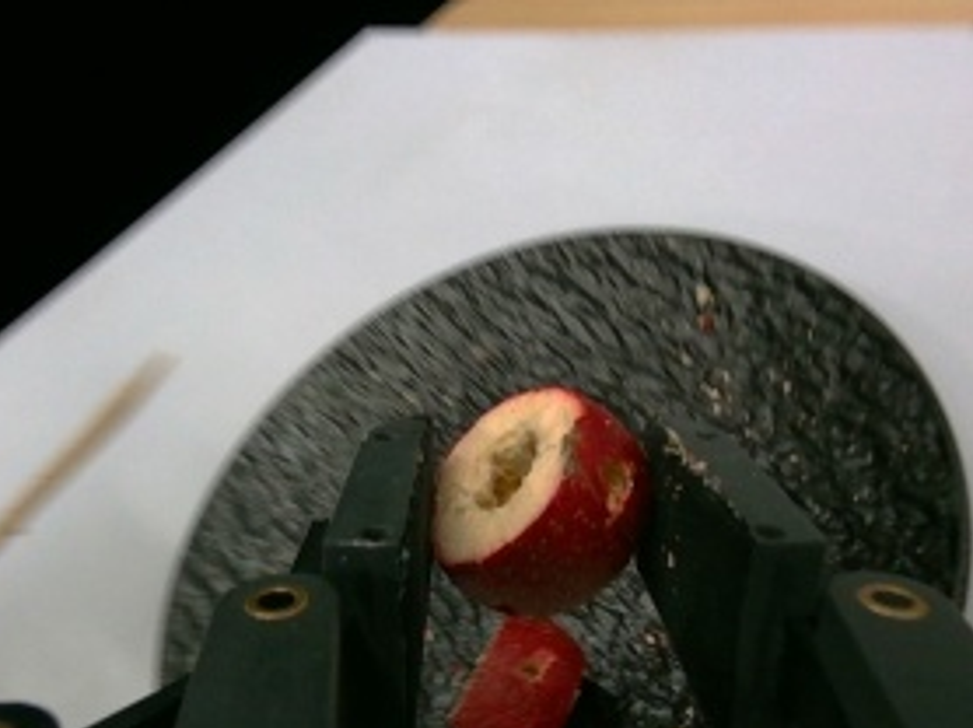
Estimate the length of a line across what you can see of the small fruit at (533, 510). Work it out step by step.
Real size ~ 2.7 cm
Edge pixels: (459, 585), (620, 424)
Size in pixels = sqrt((620 - 459)**2 + (585 - 424)**2) = 228 px
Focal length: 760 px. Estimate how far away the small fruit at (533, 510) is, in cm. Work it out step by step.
Distance from the camera = focal length * real size / size in pixels = 760 * 2.7 / 228 = 9.0 cm
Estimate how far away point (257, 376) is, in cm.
33.1
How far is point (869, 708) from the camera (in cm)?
5.7
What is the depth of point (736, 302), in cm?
21.2
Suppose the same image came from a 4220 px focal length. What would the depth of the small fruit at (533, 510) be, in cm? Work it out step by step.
Distance from the camera = focal length * real size / size in pixels = 4220 * 2.7 / 228 = 50.0 cm
